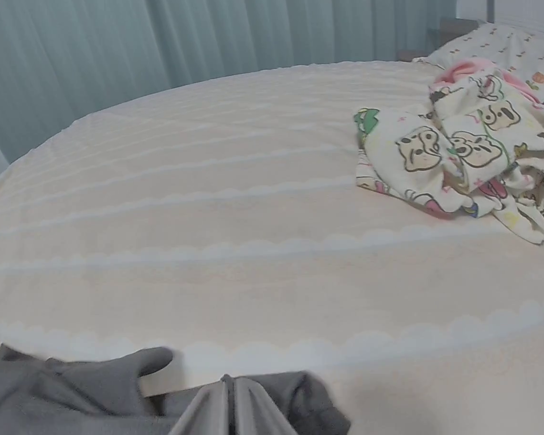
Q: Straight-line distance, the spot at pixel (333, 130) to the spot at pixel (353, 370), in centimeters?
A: 30.3 cm
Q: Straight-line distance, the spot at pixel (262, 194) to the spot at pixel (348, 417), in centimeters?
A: 18.1 cm
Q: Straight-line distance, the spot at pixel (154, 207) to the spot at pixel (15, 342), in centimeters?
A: 17.7 cm
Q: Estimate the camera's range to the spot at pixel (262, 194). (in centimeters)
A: 22.7 cm
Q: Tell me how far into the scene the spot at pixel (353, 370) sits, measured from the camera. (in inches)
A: 4.1 in
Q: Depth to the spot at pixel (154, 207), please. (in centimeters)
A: 23.0 cm
